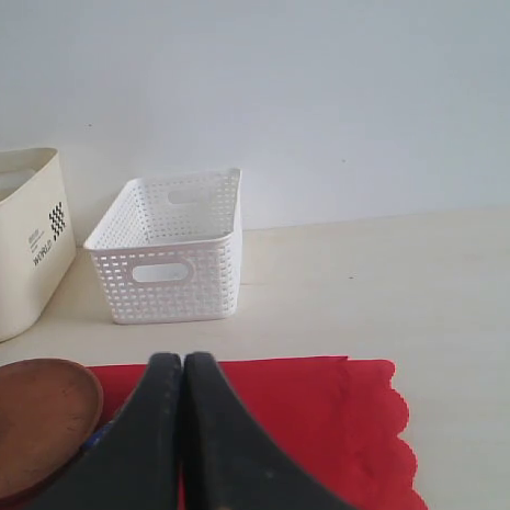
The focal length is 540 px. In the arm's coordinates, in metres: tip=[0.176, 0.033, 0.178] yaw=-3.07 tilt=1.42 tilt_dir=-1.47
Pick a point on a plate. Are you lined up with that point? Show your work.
Plate: pixel (7, 429)
Spot straight below the gripper: below the image
Error right in the image ≈ -0.171 m
Error up in the image ≈ 0.208 m
Image right, in the arm's axes = (cos(yaw), sin(yaw)) = (cos(-3.07), sin(-3.07)) = (-0.997, -0.072)
Image up, in the arm's axes = (-sin(yaw), cos(yaw)) = (0.072, -0.997)
Move = error right × image right + error up × image up = -0.171 × (-0.997, -0.072) + 0.208 × (0.072, -0.997) = (0.185, -0.195) m
Goal = tip + move = (0.176, 0.033) + (0.185, -0.195) = (0.361, -0.162) m
Length of the move = √(0.185² + (-0.195)²) = 0.269 m
Lined up (within 0.02 m)? 0.269 ≥ 0.02, so no
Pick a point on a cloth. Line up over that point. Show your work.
Cloth: pixel (324, 417)
Spot straight below the gripper: below the image
Error right in the image ≈ 0.064 m
Error up in the image ≈ 0.180 m
Image right, in the arm's axes = (cos(yaw), sin(yaw)) = (cos(-3.07), sin(-3.07)) = (-0.997, -0.072)
Image up, in the arm's axes = (-sin(yaw), cos(yaw)) = (0.072, -0.997)
Move = error right × image right + error up × image up = 0.064 × (-0.997, -0.072) + 0.180 × (0.072, -0.997) = (-0.051, -0.184) m
Goal = tip + move = (0.176, 0.033) + (-0.051, -0.184) = (0.125, -0.151) m
Length of the move = √((-0.051)² + (-0.184)²) = 0.191 m
Lined up already (within 0.02 m)? 0.191 ≥ 0.02, so no
